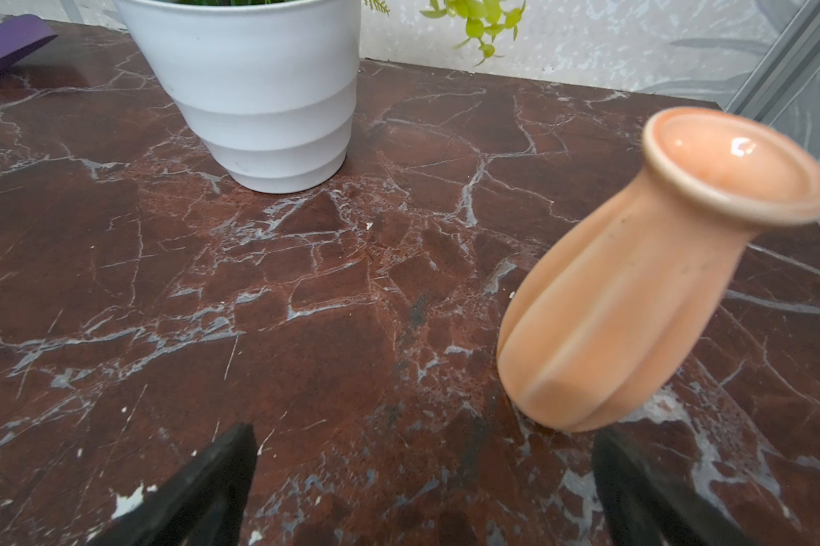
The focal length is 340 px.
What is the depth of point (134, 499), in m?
0.135
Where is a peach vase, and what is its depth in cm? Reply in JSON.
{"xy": [645, 281], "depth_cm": 9.1}
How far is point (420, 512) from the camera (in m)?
0.139
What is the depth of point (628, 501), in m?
0.080
